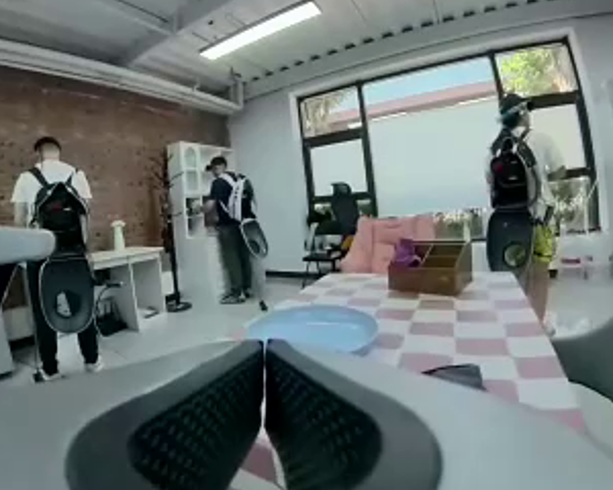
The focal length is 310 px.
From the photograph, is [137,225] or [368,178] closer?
[137,225]

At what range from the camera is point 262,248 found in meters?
3.382

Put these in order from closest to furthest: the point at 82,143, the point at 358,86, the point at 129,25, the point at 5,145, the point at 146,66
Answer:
the point at 5,145 < the point at 129,25 < the point at 82,143 < the point at 146,66 < the point at 358,86

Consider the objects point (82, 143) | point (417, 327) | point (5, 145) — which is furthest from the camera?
point (82, 143)

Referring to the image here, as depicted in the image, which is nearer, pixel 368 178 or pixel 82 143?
pixel 82 143

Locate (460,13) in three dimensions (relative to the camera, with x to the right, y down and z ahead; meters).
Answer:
(1.786, -2.446, 2.657)

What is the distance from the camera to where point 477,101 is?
3.258m

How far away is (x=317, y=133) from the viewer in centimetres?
420.4

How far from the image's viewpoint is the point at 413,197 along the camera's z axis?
381.3 centimetres

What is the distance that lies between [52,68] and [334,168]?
3.547 metres

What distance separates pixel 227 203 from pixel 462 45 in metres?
3.246

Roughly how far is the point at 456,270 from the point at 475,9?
3.459 metres

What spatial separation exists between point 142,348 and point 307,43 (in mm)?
3618

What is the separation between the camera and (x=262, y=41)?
296.8 centimetres

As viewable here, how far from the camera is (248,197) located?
3.300 metres

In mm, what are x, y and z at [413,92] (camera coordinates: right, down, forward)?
(1414, -1889, 3557)

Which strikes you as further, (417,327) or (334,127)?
(334,127)

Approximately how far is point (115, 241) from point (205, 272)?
1.042 m

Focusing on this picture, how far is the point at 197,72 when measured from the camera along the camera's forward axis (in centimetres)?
345.2

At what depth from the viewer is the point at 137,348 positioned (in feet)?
7.579

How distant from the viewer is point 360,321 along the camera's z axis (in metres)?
0.643

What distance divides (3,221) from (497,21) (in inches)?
209.13

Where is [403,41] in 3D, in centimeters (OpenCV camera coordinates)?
(121.6, -234.5, 310.9)
